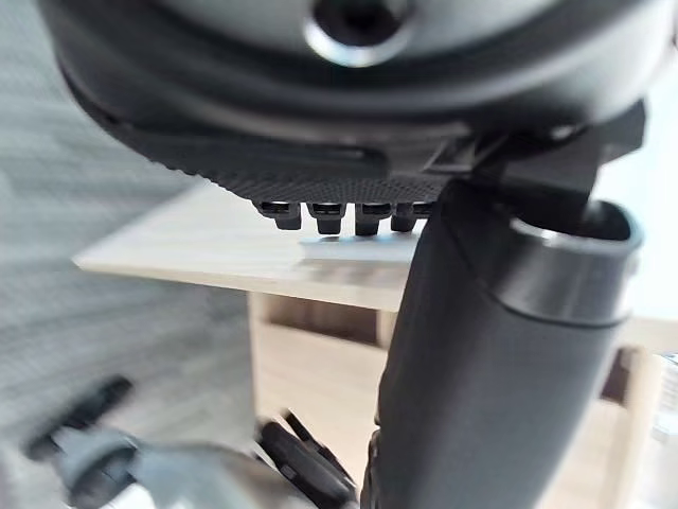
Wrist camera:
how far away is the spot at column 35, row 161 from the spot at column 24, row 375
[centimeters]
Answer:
38.9
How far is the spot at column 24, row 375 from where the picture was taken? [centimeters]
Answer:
56.8
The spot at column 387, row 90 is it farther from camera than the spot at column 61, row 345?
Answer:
No
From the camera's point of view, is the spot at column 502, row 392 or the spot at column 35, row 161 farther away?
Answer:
spot at column 35, row 161
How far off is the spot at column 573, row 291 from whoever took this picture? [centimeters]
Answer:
4.4
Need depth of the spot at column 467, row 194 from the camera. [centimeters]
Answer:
5.5
